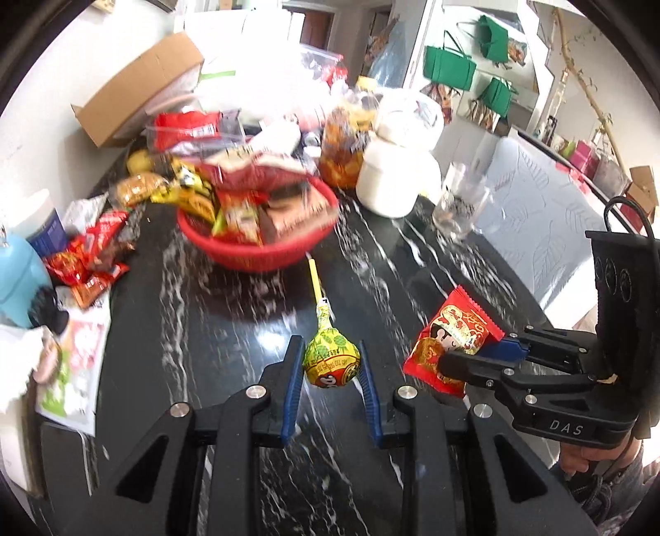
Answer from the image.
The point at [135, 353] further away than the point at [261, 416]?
yes
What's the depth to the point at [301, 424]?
approx. 17.1 cm
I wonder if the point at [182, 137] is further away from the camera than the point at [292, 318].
yes
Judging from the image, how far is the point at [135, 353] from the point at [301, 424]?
approx. 16.1 cm
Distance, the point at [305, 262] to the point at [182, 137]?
approx. 35.3 cm
